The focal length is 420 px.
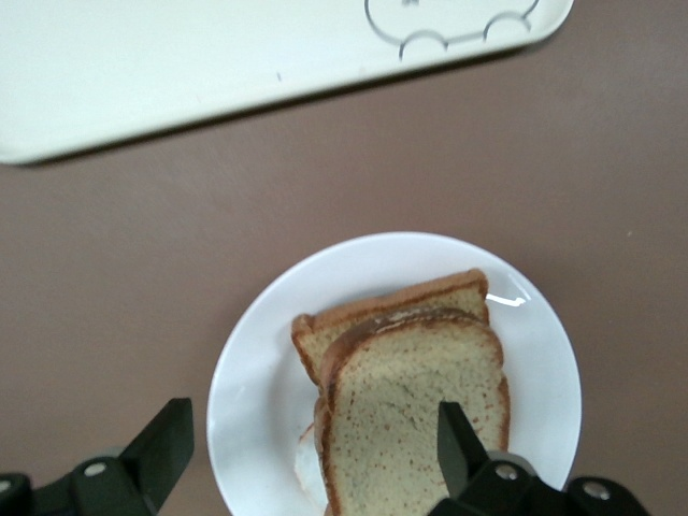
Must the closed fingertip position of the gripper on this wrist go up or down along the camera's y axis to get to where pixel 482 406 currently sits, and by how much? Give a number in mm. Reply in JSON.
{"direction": "down", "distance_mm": 20}

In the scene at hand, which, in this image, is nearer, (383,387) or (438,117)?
(383,387)

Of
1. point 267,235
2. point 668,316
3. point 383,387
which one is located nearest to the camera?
point 383,387

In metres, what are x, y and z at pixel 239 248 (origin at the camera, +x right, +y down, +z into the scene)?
(-0.067, -0.007, 0.260)

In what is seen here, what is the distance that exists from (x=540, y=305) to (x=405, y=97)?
155 millimetres

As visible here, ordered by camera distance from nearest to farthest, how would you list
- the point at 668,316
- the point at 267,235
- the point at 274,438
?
the point at 274,438, the point at 267,235, the point at 668,316

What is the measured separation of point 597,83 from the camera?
276mm

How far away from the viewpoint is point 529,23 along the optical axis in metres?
0.262

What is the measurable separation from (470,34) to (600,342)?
0.225 metres

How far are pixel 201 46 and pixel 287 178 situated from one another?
0.307 feet

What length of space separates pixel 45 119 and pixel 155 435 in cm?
21.5

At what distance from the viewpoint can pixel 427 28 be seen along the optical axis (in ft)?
0.851

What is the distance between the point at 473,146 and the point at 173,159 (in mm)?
190

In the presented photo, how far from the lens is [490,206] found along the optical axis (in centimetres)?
27.5

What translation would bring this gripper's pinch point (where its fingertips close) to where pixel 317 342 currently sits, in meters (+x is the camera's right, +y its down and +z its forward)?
(-0.005, -0.014, 0.066)

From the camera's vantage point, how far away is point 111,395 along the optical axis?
259mm

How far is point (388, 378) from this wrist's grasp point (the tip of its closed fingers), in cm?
5.7

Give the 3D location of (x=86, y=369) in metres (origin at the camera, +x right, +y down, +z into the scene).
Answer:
(-0.162, 0.068, 0.257)

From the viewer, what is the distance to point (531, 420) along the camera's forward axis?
26.4cm

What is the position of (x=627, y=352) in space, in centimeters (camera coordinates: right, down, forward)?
(19.7, 6.5, 29.0)

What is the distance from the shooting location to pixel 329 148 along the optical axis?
26.4 cm

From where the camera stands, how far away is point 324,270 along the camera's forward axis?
0.232m

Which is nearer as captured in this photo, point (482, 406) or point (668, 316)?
point (482, 406)

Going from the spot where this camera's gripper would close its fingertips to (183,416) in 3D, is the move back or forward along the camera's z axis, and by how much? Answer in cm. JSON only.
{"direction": "back", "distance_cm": 2.2}

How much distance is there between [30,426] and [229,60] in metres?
0.257

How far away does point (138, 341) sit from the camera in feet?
0.849

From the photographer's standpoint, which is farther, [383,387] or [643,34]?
[643,34]
